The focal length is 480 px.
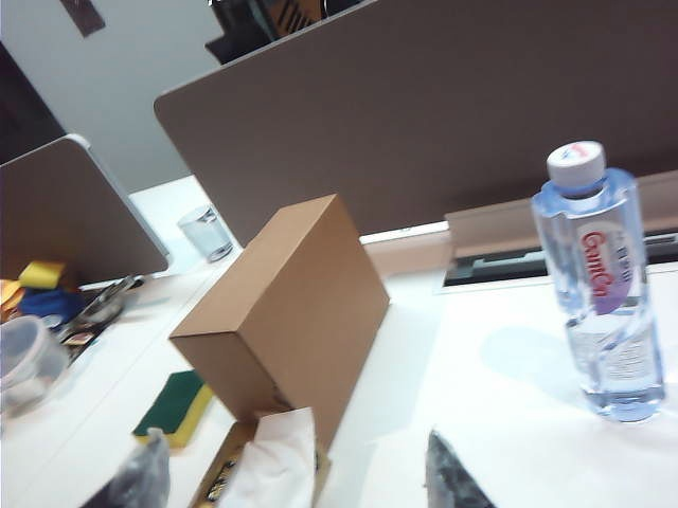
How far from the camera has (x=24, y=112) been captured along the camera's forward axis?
2.915 metres

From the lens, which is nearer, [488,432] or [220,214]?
[488,432]

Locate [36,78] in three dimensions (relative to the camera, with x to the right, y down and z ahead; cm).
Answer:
(-185.3, -104.4, 289.8)

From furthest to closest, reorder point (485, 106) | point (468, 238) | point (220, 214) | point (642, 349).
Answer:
point (220, 214)
point (468, 238)
point (485, 106)
point (642, 349)

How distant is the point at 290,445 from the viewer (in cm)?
42.9

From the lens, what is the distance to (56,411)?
0.779m

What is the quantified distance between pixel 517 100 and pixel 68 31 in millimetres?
2894

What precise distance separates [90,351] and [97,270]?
9.67 inches

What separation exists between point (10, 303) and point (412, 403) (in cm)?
100.9

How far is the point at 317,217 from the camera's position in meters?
0.530

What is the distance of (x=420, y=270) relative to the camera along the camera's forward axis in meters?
0.688

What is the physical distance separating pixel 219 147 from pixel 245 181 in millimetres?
67

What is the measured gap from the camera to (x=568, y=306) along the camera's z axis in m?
0.348

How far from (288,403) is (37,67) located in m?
3.223

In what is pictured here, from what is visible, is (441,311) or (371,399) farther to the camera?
(441,311)

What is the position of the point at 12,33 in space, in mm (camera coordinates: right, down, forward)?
(-1916, -1263, 2757)

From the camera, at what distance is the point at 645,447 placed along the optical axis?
14.38 inches

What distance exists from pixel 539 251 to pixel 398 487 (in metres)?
0.346

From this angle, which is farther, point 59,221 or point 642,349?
point 59,221

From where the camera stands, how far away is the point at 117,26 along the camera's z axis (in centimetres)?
255.9

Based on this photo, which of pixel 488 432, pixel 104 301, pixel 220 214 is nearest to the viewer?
pixel 488 432

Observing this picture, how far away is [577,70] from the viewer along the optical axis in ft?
1.756

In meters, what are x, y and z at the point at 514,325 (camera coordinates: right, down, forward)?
(0.184, 0.079, 0.525)
